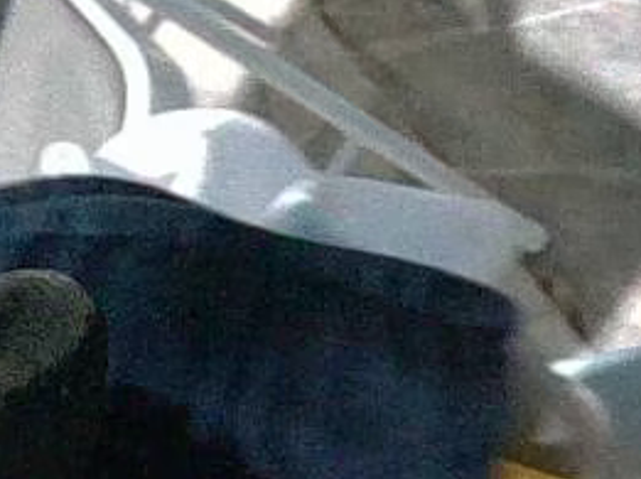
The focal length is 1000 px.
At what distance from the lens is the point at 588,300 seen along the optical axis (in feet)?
2.698

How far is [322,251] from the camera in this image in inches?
5.85

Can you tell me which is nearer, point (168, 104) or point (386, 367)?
point (386, 367)

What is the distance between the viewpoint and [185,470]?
0.130 m

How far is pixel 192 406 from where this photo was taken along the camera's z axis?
0.132m

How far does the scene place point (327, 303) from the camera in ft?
0.469

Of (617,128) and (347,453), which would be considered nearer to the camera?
(347,453)

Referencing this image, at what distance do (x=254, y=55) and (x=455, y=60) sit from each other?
0.889 feet

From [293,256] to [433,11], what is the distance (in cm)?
87.7

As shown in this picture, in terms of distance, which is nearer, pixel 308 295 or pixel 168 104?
pixel 308 295

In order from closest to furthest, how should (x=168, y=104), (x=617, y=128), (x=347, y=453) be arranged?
(x=347, y=453) < (x=168, y=104) < (x=617, y=128)

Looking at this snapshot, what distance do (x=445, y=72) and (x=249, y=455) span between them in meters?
0.858

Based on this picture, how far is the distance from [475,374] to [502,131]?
784 millimetres

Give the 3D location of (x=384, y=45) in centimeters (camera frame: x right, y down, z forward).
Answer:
(6.5, -19.5, 101.4)

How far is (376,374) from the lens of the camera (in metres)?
0.139

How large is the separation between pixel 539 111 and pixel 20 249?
0.789 meters

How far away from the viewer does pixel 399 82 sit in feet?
3.256

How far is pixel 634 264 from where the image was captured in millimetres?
803

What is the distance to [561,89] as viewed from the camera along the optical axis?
879 mm

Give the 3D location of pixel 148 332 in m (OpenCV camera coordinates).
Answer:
(-0.023, 0.013, 0.134)

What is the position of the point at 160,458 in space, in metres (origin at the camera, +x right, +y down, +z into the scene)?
(-0.021, 0.029, 0.129)

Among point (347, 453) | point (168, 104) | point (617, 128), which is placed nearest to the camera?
point (347, 453)

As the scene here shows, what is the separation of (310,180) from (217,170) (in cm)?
1.8
